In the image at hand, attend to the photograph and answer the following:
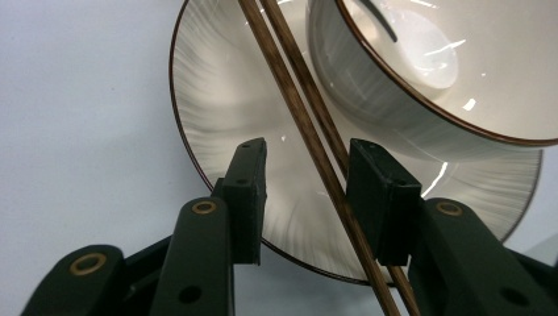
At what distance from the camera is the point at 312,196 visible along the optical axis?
0.14m

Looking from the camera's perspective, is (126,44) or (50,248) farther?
(126,44)

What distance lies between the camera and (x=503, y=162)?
5.63 inches

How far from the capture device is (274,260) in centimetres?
13.4

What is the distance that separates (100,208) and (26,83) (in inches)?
2.79

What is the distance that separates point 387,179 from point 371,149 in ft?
0.06

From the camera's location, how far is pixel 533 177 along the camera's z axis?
0.443ft

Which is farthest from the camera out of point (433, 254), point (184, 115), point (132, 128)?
point (132, 128)

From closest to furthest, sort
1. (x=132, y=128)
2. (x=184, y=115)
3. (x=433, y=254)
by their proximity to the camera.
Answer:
(x=433, y=254)
(x=184, y=115)
(x=132, y=128)

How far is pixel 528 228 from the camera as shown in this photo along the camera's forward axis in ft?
0.55

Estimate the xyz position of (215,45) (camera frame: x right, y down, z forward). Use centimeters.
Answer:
(-3.1, -5.5, 14.0)

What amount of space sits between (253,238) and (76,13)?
156 mm

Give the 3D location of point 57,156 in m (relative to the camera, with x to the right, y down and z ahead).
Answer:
(-0.101, -0.001, 0.128)

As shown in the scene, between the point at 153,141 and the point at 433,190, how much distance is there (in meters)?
0.14

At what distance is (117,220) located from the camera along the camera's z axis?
12.6 centimetres

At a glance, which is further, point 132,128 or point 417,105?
point 132,128

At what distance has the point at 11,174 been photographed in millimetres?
123

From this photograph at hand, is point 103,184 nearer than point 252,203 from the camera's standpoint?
No

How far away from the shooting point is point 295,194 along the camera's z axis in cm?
13.5

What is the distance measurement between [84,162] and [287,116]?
9.8cm

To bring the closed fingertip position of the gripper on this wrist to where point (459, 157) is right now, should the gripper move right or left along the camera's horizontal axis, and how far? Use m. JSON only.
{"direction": "right", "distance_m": 0.054}

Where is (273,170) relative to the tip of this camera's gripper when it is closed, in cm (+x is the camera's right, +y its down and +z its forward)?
(-1.3, 0.4, 2.6)

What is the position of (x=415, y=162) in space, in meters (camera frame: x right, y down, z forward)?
(0.073, 0.002, 0.152)

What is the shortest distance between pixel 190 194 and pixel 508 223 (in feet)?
0.48

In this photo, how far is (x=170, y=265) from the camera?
0.06 m

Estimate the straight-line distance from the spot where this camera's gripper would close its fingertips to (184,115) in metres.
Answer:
0.05

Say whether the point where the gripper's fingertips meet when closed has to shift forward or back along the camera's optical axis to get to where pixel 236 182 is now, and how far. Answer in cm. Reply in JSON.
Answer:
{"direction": "back", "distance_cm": 3.5}
